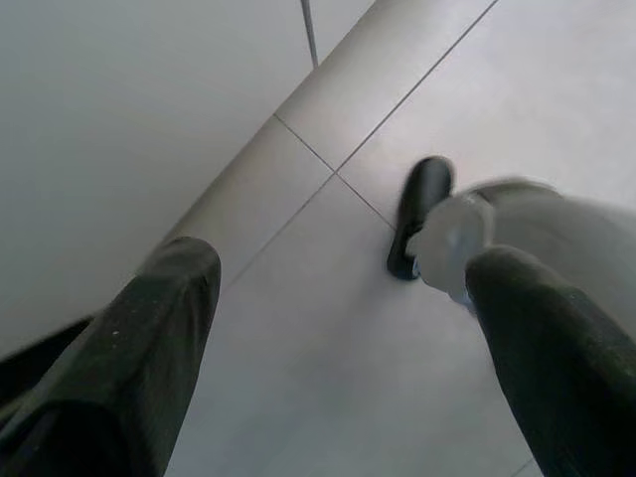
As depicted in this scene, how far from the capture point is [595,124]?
1.875ft

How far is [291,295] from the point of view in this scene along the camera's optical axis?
0.626 metres

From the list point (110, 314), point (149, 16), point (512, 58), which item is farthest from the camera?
point (512, 58)

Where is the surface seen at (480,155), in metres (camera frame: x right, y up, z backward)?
(0.229, 0.118, -0.582)

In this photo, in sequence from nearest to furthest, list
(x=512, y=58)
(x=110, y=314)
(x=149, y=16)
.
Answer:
(x=110, y=314), (x=149, y=16), (x=512, y=58)

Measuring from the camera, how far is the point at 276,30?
0.357 meters

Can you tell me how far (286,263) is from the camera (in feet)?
2.039

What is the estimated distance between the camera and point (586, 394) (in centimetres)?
6.2

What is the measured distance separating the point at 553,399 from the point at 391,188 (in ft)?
1.772

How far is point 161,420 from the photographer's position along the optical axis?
66 millimetres

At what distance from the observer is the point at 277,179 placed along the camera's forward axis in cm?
60.9

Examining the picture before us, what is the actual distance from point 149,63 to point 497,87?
494 millimetres

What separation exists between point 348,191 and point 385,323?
0.688ft

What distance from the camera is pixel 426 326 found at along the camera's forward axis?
0.622 meters

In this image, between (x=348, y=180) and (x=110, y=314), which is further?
(x=348, y=180)

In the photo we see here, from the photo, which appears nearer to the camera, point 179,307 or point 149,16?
point 179,307

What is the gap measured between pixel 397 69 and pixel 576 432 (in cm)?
58.1

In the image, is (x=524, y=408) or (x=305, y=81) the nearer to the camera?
(x=524, y=408)

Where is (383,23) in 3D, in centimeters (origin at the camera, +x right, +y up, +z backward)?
(8.6, 30.1, -56.6)

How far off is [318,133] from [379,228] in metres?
0.166

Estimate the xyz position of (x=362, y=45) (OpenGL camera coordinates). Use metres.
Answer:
(0.058, 0.273, -0.572)

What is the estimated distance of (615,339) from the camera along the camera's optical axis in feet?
0.207

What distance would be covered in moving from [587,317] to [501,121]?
1.904ft
